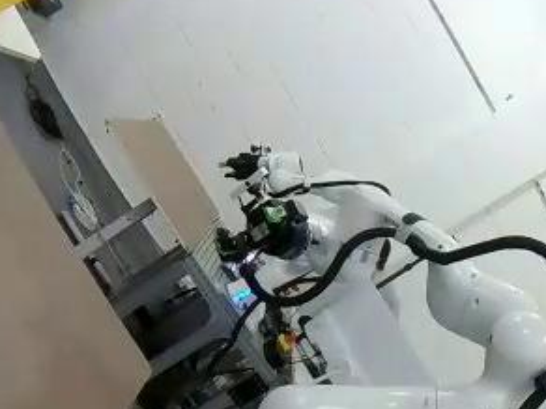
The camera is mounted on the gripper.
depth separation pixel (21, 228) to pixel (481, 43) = 3.3 m
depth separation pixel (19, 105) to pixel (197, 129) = 0.7 m
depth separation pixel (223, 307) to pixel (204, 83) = 2.0 m
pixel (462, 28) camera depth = 4.3 m
